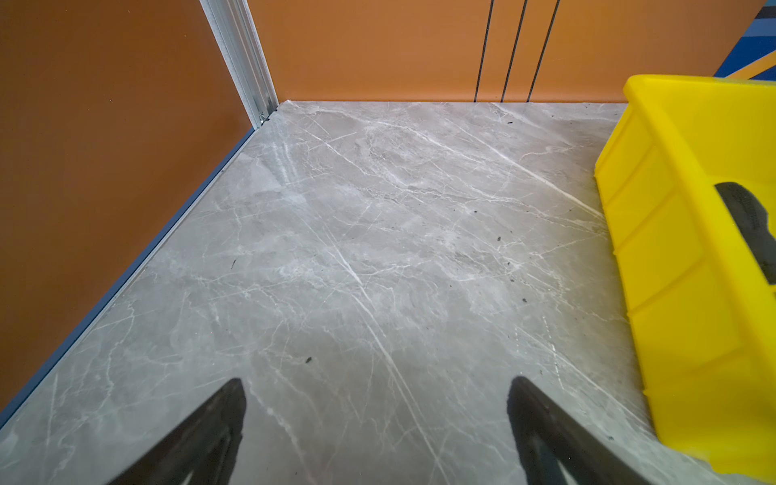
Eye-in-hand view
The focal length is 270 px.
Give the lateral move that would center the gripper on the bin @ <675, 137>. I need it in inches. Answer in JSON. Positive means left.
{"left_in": -6.9}
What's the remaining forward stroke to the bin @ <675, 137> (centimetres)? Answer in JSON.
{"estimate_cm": 10.4}
